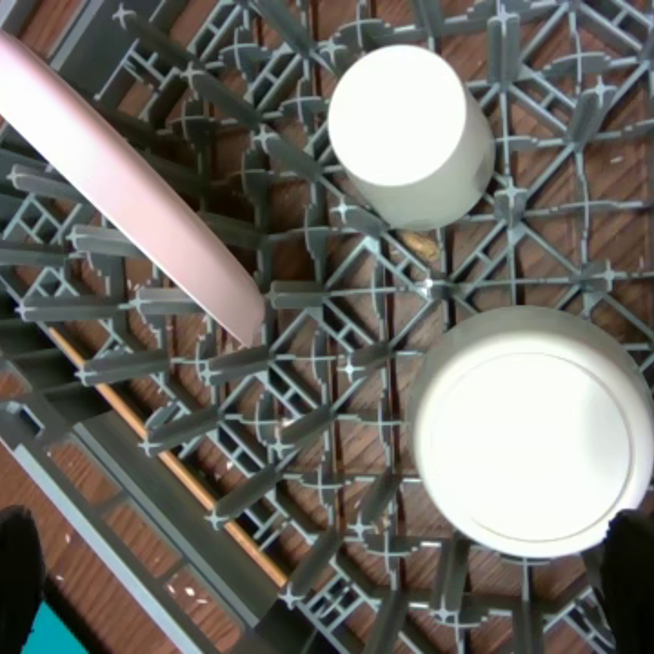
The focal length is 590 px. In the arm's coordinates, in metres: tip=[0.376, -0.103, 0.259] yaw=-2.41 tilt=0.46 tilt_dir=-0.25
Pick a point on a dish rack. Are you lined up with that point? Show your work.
Dish rack: at (618, 233)
Spot straight below the gripper: (426, 385)
Offset right in the picture ≈ 0.094 m
Offset up in the picture ≈ 0.074 m
Picture right, in the arm's axes = (cos(yaw), sin(yaw)) = (cos(-2.41), sin(-2.41)) = (-0.744, -0.668)
Picture up, in the arm's axes = (-sin(yaw), cos(yaw)) = (0.668, -0.744)
Move = offset right · picture right + offset up · picture up = 0.094 · (-0.744, -0.668) + 0.074 · (0.668, -0.744) = (-0.021, -0.118) m
Target = tip + move = (0.376, -0.103) + (-0.021, -0.118) = (0.355, -0.221) m
Distance to move = √((-0.021)² + (-0.118)²) = 0.120 m
Lined up (within 0.02 m)? 0.120 ≥ 0.02, so no
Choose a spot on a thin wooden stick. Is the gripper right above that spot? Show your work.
Thin wooden stick: at (113, 400)
Spot straight below the gripper: (426, 385)
Offset right in the picture ≈ -0.212 m
Offset up in the picture ≈ -0.030 m
Picture right, in the arm's axes = (cos(yaw), sin(yaw)) = (cos(-2.41), sin(-2.41)) = (-0.744, -0.668)
Picture up, in the arm's axes = (-sin(yaw), cos(yaw)) = (0.668, -0.744)
Move = offset right · picture right + offset up · picture up = -0.212 · (-0.744, -0.668) + (-0.030) · (0.668, -0.744) = (0.138, 0.164) m
Target = tip + move = (0.376, -0.103) + (0.138, 0.164) = (0.514, 0.061) m
Distance to move = √(0.138² + 0.164²) = 0.214 m
Lined up (within 0.02 m)? 0.214 ≥ 0.02, so no
